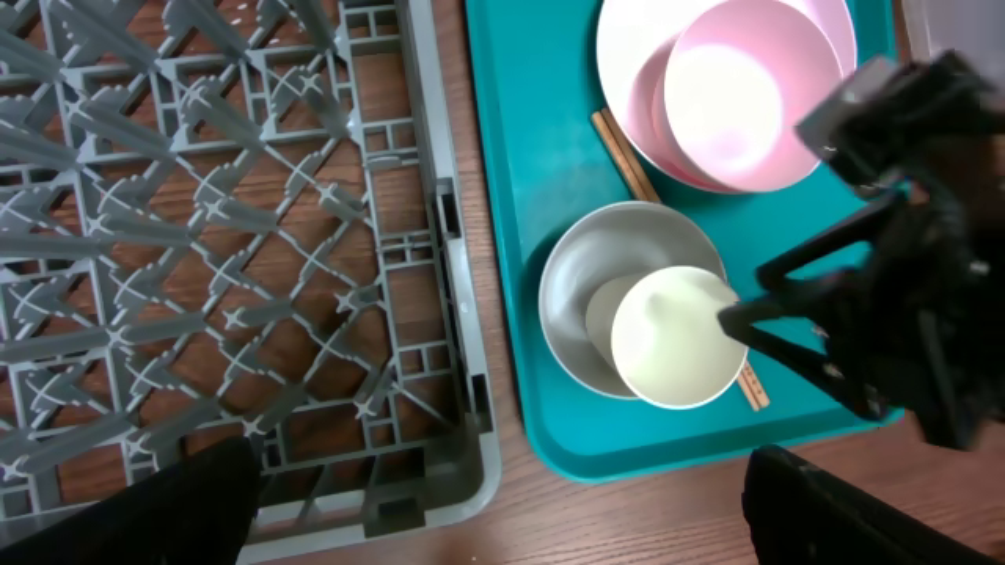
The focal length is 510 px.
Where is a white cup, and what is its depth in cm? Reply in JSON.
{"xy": [654, 330], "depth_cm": 26.8}
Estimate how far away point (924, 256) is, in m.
0.174
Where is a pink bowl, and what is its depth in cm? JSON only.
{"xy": [756, 76], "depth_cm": 35.8}
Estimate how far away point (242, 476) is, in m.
0.089
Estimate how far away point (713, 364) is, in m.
0.274
